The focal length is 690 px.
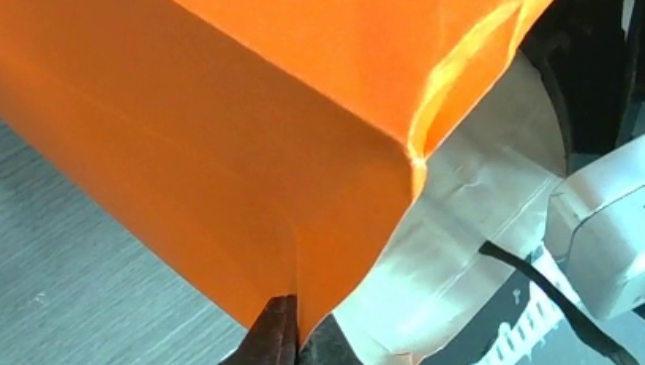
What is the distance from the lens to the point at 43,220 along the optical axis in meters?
0.314

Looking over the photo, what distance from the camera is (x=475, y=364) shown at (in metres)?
0.439

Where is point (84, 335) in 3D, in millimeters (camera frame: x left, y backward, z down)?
(115, -323, 74)

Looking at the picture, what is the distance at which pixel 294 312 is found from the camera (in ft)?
0.426

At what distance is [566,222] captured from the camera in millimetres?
142

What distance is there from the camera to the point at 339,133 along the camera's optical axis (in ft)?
0.315

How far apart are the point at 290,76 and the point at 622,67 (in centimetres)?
16.1

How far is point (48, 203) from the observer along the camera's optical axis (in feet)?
1.035

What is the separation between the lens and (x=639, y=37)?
0.183m

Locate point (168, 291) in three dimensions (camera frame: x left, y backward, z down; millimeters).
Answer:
(79, -344, 56)

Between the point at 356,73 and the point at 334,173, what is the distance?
16mm

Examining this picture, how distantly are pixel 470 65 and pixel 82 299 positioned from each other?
275 mm

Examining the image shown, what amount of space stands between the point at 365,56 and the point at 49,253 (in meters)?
0.263

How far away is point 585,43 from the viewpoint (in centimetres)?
22.5

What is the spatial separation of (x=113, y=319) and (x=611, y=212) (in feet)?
0.850

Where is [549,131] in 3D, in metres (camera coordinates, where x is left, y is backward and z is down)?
(-0.075, -0.231, -0.016)

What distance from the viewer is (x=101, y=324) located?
32.7 cm
